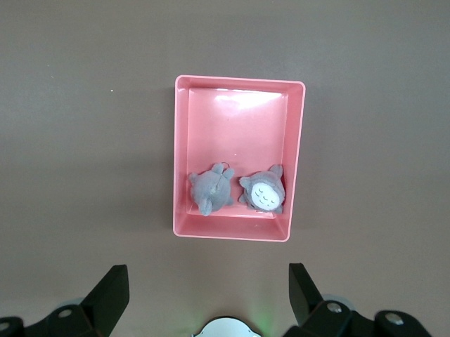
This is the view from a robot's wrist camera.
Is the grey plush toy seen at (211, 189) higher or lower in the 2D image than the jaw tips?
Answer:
The grey plush toy seen at (211, 189) is higher in the 2D image.
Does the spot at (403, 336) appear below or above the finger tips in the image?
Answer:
The spot at (403, 336) appears below the finger tips in the image.
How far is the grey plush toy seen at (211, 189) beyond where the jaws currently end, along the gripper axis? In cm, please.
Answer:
The fingertips would draw level with the grey plush toy seen at (211, 189) after a forward move of 40.7 cm.
